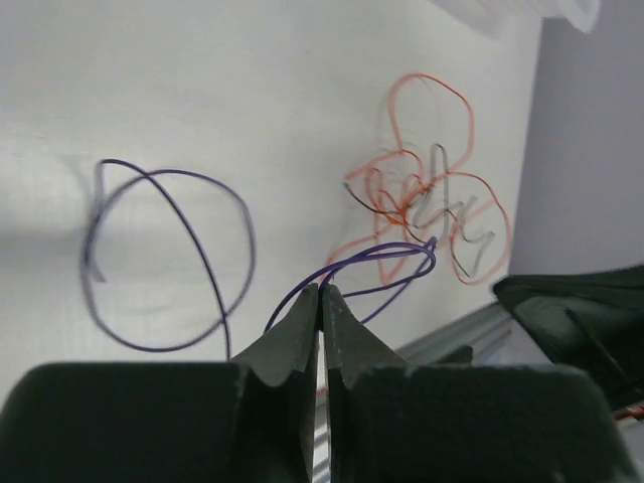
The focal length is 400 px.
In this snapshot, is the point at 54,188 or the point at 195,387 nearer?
the point at 195,387

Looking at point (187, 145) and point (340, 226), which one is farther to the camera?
point (340, 226)

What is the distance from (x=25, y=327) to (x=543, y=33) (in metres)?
0.810

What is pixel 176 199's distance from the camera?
0.723 feet

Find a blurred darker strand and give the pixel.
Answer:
(440, 162)

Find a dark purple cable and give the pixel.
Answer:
(382, 252)

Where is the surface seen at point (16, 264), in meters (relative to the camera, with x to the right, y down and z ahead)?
(-0.135, 0.007, 0.171)

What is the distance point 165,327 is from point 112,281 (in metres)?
0.043

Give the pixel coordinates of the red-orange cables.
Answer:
[397, 180]

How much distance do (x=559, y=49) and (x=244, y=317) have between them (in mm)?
701

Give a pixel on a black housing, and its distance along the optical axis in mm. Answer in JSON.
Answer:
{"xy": [584, 322], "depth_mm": 200}

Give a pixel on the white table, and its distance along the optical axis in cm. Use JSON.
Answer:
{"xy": [252, 81], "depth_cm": 24.5}

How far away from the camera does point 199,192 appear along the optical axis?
23.0 cm

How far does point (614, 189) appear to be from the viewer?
621 millimetres

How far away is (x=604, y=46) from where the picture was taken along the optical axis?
0.614 meters

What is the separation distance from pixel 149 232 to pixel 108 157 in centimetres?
4.3

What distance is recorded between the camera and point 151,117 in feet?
0.667

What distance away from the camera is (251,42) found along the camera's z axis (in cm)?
24.0

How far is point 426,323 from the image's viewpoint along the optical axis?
1.560ft

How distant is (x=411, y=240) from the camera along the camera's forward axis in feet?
1.369

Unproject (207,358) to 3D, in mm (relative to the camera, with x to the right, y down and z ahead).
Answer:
(-75, 71, 253)
